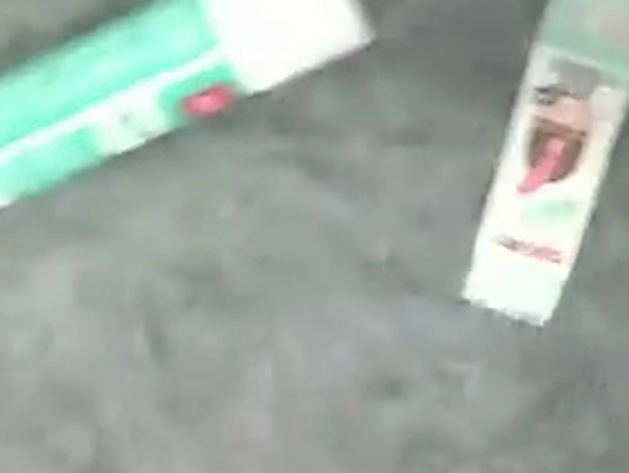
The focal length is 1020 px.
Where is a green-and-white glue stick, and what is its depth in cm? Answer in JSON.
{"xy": [274, 12], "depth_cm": 16.7}
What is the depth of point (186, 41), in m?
0.170
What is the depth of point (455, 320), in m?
0.193
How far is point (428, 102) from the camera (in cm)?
18.4
